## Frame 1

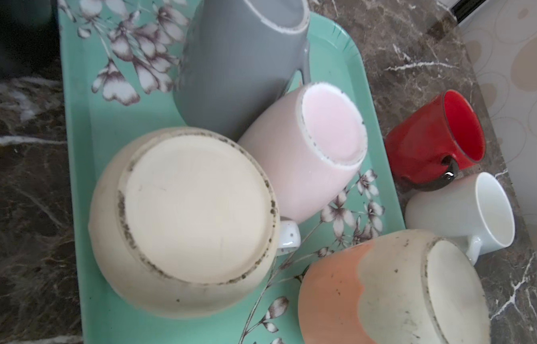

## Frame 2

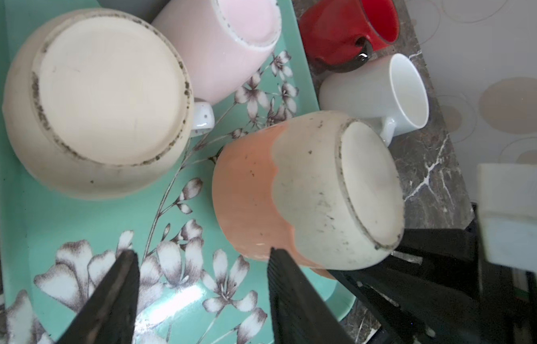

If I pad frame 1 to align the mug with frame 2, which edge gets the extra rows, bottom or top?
bottom

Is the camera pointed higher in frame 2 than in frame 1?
no

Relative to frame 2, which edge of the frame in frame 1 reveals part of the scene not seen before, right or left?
left

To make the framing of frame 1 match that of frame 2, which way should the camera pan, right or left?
right

